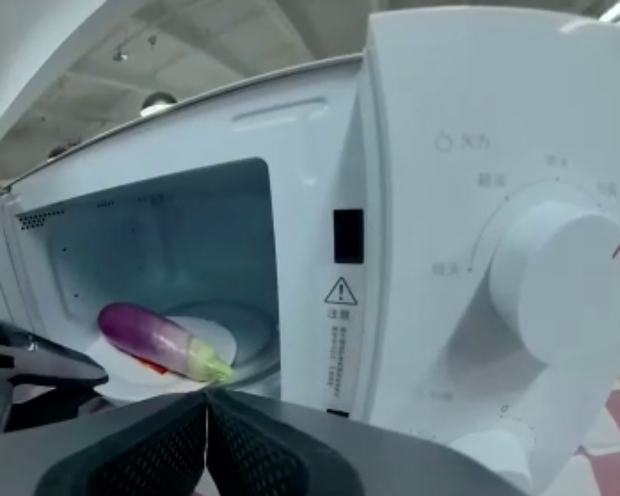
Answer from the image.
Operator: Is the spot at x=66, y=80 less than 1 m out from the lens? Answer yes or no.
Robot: No.
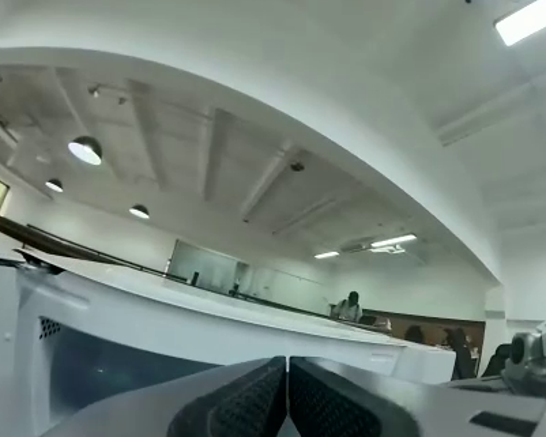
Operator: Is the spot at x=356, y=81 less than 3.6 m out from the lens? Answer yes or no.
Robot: Yes.
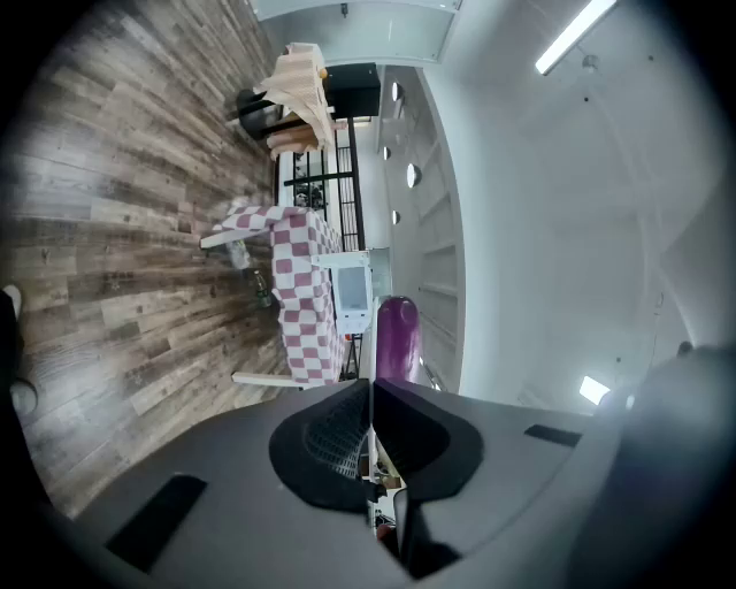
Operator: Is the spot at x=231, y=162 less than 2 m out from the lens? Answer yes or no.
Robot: Yes.
